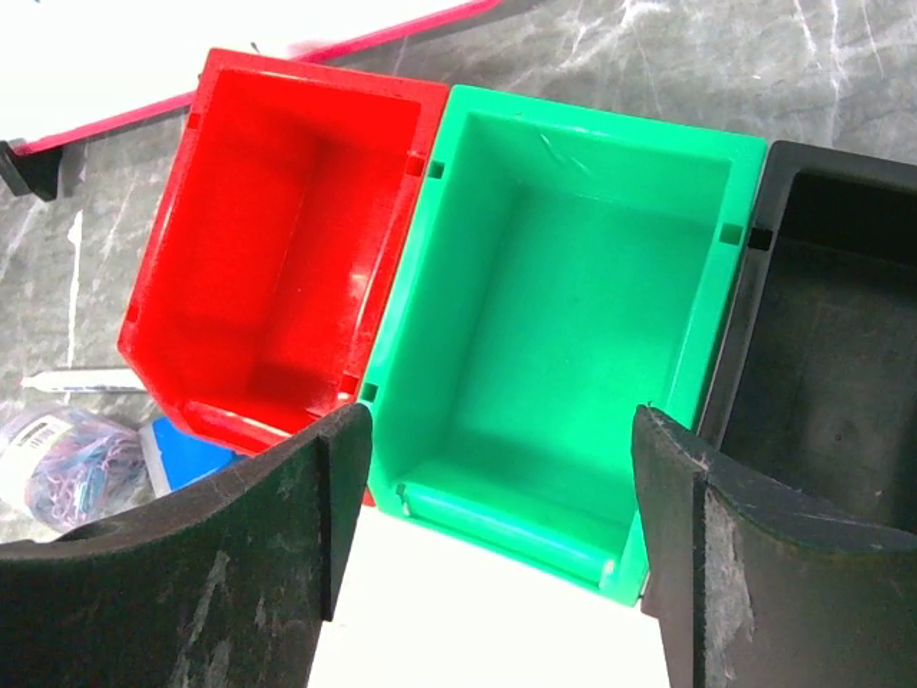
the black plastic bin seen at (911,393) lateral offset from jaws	0.168 m right
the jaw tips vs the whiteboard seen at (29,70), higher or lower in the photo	Lower
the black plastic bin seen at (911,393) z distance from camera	0.259 m
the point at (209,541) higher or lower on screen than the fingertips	Lower
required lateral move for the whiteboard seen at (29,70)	Left
